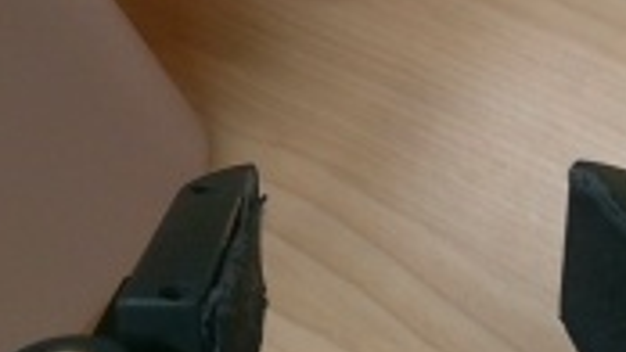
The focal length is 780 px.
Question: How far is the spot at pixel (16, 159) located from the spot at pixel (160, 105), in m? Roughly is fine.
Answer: 0.04 meters.

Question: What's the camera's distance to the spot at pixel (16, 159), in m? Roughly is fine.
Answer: 0.18 meters.

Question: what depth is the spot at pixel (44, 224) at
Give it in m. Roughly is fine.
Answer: 0.20 meters.

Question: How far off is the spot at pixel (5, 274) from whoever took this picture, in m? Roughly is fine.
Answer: 0.19 meters.

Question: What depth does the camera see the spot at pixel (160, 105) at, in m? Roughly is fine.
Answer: 0.21 meters.

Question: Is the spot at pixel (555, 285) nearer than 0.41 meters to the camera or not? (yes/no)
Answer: Yes.

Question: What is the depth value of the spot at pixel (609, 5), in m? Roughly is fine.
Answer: 0.24 meters.

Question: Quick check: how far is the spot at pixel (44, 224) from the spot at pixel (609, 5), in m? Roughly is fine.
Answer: 0.18 meters.

